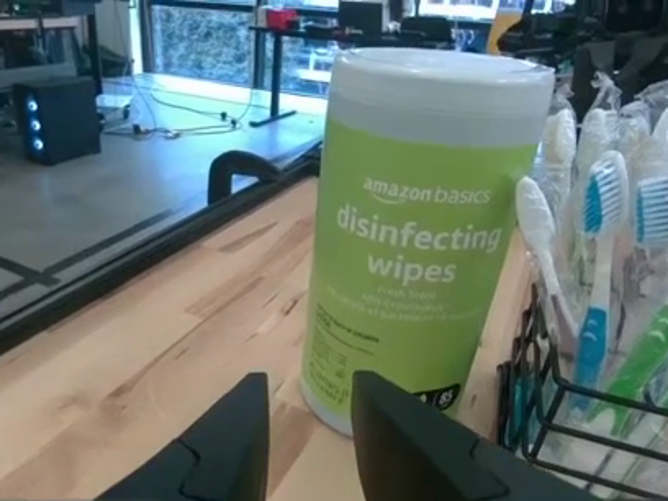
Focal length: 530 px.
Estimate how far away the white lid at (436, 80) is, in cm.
23.7
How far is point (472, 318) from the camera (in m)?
0.283
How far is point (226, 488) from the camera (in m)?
0.060
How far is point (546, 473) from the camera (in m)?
0.064
